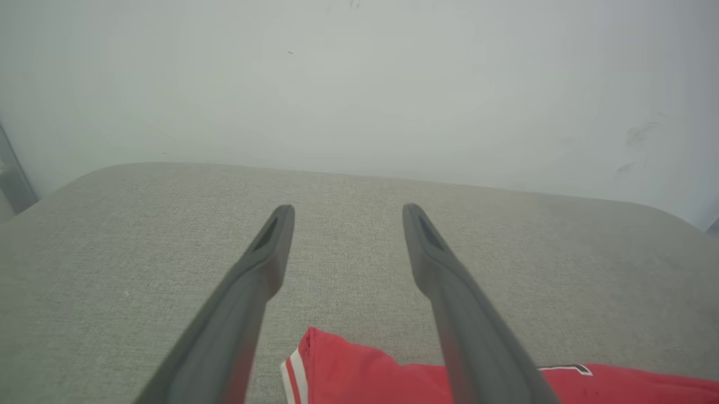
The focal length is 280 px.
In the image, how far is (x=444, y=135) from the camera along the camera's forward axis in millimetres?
607

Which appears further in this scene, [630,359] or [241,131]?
[241,131]

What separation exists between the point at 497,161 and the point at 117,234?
2.294 ft

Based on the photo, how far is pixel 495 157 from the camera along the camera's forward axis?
0.644m

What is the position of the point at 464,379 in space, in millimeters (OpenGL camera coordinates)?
(22, -39, -56)

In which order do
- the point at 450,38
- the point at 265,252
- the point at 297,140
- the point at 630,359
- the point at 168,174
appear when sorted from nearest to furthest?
1. the point at 265,252
2. the point at 630,359
3. the point at 168,174
4. the point at 450,38
5. the point at 297,140

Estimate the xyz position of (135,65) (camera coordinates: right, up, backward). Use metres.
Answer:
(-0.414, 0.233, -0.498)

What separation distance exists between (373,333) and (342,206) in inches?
7.07

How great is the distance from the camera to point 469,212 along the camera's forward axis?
390 mm

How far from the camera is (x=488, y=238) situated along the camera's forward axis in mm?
340

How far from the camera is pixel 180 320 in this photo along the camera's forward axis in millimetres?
204

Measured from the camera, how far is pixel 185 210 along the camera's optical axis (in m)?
0.319

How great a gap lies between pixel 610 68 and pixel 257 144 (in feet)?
2.502

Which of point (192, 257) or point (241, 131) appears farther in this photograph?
point (241, 131)

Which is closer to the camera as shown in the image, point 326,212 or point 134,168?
point 326,212

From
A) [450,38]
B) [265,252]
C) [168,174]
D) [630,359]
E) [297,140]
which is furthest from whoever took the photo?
[297,140]

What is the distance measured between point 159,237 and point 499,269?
35.7 centimetres

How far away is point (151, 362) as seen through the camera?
0.579 feet

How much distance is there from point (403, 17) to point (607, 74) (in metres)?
0.460

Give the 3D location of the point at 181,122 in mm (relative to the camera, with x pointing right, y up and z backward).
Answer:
(-360, 141, -556)

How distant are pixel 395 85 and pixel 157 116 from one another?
48.3cm

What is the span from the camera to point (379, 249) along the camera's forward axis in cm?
29.7

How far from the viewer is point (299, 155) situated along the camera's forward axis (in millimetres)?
604
